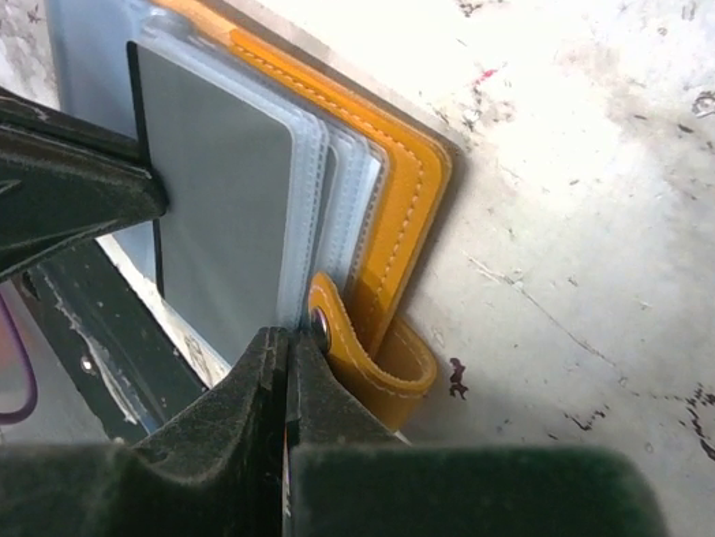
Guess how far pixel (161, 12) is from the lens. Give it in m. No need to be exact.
0.14 m
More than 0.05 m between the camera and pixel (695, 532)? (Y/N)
Y
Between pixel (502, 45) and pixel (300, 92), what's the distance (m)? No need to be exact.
0.04 m
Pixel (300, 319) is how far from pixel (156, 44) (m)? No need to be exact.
0.07 m
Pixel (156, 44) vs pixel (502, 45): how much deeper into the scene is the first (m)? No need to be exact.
0.04 m
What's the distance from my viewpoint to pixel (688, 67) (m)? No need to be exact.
0.08 m
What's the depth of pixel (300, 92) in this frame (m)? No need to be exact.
0.12 m
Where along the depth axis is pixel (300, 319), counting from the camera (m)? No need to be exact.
0.14 m
